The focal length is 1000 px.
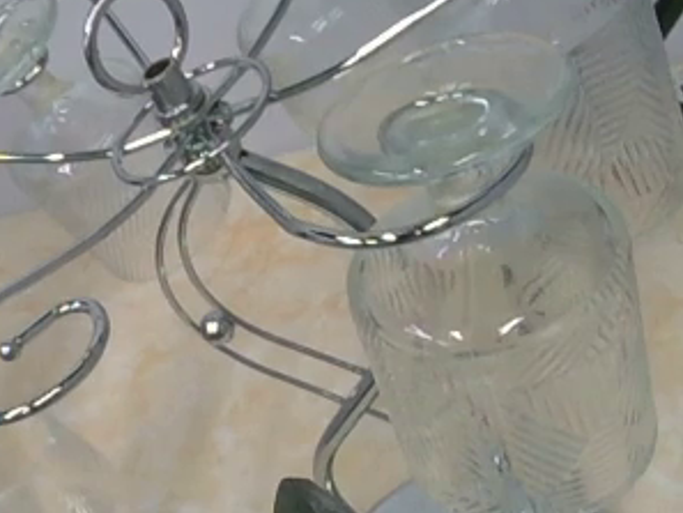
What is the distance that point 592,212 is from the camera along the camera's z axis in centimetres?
25.2

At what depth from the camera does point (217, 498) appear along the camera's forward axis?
2.047ft

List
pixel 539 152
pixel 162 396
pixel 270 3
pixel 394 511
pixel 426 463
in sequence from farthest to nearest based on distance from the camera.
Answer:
1. pixel 162 396
2. pixel 394 511
3. pixel 270 3
4. pixel 426 463
5. pixel 539 152

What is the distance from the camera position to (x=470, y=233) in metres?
0.230

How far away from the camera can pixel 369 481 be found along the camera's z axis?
593 millimetres

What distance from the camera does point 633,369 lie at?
0.881ft

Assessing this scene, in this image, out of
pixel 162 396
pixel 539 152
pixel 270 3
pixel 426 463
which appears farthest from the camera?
pixel 162 396

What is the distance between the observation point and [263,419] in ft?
2.153

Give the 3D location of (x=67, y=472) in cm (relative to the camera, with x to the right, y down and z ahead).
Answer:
(-19.3, 15.2, 67.4)

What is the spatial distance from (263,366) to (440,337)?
45.6 cm

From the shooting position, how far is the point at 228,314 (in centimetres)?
70.0

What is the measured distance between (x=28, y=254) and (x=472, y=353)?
73.9 cm

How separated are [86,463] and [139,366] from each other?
0.091 m

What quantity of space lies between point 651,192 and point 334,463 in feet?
1.069

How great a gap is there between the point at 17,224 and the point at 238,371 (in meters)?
0.371

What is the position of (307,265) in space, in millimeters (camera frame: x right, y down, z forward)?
(-28, 8, 746)

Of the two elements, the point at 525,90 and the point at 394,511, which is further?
the point at 394,511

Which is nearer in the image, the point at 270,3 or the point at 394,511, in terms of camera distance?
the point at 270,3

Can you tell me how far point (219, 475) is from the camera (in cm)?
63.7

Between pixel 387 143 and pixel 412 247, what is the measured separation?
2.5 centimetres

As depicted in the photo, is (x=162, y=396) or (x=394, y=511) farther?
(x=162, y=396)

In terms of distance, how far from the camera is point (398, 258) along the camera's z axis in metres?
0.235

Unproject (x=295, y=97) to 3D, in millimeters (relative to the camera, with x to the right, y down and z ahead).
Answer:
(-15, -46, 305)
